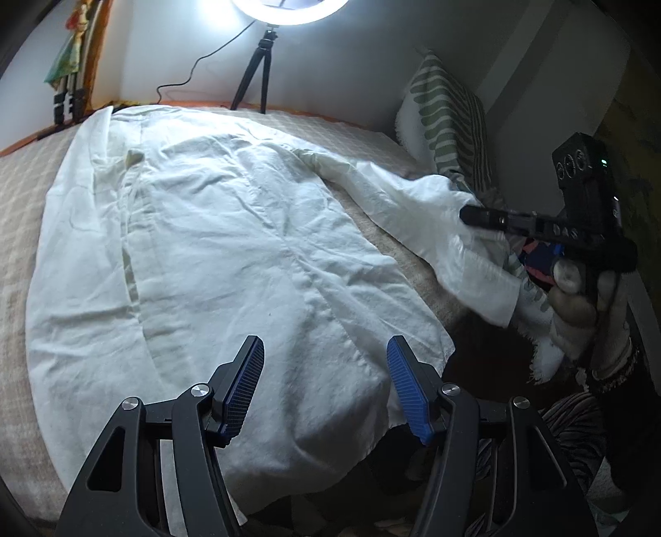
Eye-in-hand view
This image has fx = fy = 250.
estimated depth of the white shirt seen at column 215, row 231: 7.7 inches
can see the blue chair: NO
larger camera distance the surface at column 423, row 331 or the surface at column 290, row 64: The surface at column 290, row 64
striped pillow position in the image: column 450, row 120
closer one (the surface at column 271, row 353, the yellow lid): No yellow lid visible
